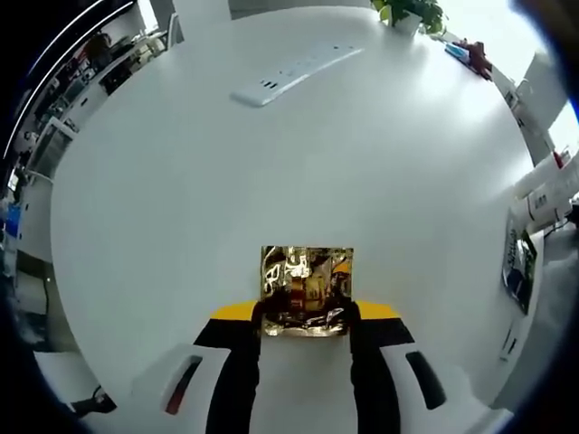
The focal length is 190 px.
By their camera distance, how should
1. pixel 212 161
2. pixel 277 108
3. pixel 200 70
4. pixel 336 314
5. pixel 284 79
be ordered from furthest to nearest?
pixel 200 70 > pixel 284 79 > pixel 277 108 > pixel 212 161 > pixel 336 314

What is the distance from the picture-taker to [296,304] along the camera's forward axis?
0.108 meters

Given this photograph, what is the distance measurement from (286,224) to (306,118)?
11.4cm

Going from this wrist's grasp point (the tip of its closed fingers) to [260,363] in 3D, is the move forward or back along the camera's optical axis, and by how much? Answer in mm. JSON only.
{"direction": "back", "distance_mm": 18}

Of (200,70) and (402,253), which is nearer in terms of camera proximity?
(402,253)

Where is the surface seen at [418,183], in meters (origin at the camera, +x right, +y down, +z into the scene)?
(0.118, -0.031, 0.151)

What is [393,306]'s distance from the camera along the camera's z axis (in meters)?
0.118

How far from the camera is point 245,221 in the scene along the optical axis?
143 millimetres

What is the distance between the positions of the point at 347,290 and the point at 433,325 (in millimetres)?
96

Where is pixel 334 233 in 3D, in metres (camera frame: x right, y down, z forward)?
(0.030, 0.013, 0.138)

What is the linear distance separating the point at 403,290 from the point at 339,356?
0.069 meters

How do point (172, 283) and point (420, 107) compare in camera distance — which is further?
point (420, 107)

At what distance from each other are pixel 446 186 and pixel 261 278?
0.195 metres

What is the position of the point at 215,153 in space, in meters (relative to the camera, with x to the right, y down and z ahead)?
(-0.074, -0.061, 0.166)

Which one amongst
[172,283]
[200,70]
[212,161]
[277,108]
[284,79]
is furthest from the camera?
[200,70]

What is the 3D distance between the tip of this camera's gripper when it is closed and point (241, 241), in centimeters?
5.0

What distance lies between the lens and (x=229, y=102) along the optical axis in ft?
0.636

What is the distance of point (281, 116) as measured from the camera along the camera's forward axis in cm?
18.0

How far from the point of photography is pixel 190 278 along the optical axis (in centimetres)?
12.8

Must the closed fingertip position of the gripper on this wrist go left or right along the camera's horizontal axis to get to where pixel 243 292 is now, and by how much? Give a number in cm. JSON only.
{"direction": "left", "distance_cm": 3.2}

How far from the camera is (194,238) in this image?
0.456 ft

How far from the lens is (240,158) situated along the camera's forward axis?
16.3 centimetres

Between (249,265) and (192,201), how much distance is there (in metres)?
0.077

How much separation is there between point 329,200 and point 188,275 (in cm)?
12.6

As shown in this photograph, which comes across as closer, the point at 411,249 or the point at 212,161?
the point at 411,249

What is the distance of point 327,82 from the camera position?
0.668 feet

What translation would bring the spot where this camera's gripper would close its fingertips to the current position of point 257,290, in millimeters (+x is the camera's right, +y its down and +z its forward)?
(-23, 1, 1)
